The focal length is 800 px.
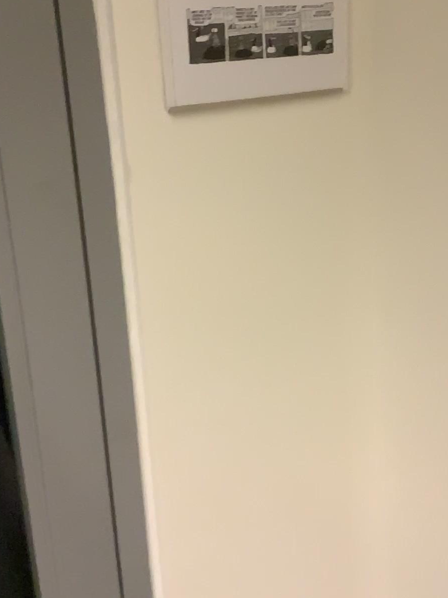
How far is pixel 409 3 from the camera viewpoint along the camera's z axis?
0.81 meters

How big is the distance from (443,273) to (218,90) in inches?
12.2

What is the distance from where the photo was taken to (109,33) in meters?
0.78

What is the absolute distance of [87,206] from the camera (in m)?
0.83

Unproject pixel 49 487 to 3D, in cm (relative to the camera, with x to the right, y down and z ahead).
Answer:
(-19, 21, 91)

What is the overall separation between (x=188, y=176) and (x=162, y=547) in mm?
442

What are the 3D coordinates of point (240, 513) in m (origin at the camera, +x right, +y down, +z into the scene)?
(0.02, 0.26, 1.01)

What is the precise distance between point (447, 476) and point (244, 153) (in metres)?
0.43

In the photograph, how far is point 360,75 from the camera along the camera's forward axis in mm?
893

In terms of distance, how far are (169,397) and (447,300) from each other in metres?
0.32

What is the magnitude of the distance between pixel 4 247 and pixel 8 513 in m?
2.09

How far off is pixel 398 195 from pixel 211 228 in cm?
22

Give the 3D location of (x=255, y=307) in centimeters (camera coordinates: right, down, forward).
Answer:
(4, 1, 93)

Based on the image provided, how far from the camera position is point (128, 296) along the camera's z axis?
87 centimetres

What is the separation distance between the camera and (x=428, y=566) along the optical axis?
3.28 feet

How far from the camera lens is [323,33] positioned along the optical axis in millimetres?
861

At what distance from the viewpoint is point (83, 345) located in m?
0.88

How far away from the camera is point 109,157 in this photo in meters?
0.82
